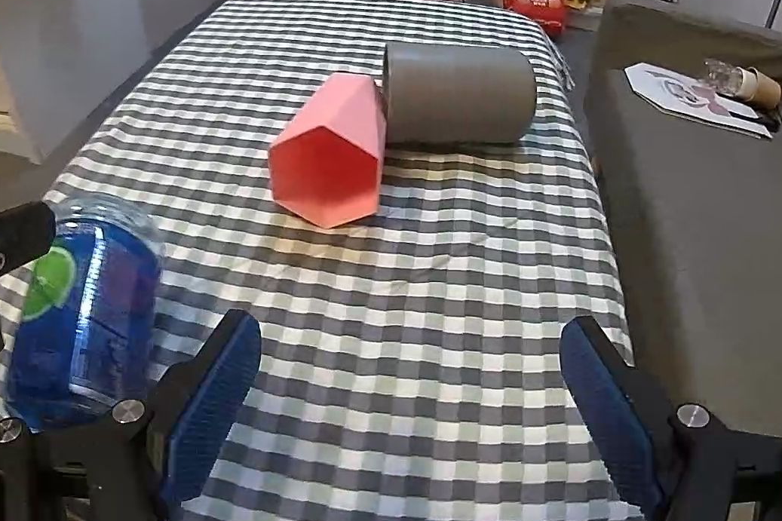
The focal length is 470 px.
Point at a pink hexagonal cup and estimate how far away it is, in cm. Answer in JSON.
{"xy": [326, 161], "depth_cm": 25.0}
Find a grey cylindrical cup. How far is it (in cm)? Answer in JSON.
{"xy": [443, 93], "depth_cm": 29.6}
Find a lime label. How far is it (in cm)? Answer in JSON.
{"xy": [54, 274], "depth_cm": 15.4}
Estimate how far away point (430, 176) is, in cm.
31.3
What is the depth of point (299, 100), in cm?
37.3
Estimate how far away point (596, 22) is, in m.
1.827
